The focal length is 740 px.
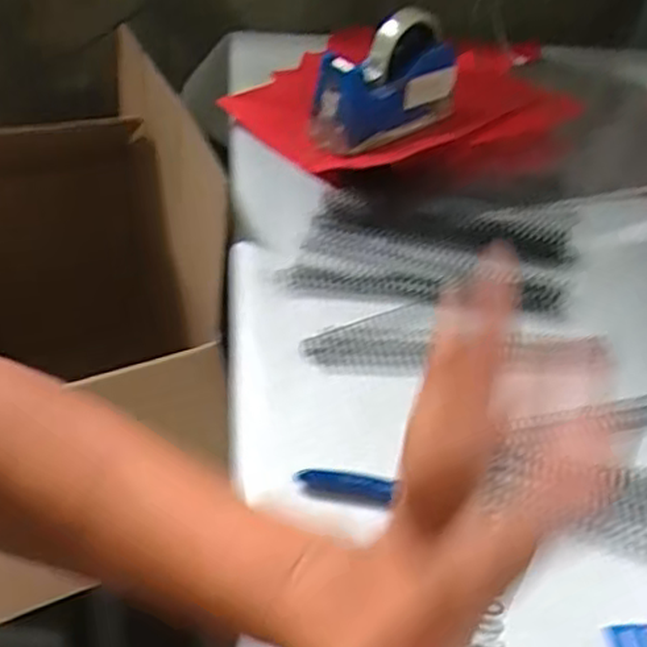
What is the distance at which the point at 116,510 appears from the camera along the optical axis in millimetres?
274

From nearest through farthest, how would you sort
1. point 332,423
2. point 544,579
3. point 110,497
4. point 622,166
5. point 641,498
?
point 110,497
point 544,579
point 641,498
point 332,423
point 622,166

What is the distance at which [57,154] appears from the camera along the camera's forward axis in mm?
742

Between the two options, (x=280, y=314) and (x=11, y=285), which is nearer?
(x=280, y=314)

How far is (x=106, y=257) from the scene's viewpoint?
1.113m

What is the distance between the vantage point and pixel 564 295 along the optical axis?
583 millimetres

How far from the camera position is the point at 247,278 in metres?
0.572

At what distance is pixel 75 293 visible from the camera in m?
1.161

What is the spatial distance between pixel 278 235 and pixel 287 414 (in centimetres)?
17.2

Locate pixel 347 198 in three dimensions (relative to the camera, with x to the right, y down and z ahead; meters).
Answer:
(0.021, -0.111, 0.652)

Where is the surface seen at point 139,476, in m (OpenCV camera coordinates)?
(-0.071, 0.059, 0.283)

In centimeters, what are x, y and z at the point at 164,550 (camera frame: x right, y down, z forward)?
(-5.7, 8.1, 26.6)

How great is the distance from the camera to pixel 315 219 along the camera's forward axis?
2.062 feet

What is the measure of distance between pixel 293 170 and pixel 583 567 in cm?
43.3

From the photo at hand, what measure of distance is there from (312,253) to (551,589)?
311mm

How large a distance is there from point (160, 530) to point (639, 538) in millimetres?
295

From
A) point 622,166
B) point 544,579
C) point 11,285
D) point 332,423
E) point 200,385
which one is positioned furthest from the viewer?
point 11,285

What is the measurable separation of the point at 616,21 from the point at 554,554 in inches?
34.16

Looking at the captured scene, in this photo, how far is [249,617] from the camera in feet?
0.829

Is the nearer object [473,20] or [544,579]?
[544,579]

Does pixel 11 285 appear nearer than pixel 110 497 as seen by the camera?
No

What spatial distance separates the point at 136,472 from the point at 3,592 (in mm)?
388

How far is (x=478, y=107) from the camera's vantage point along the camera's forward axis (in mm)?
844
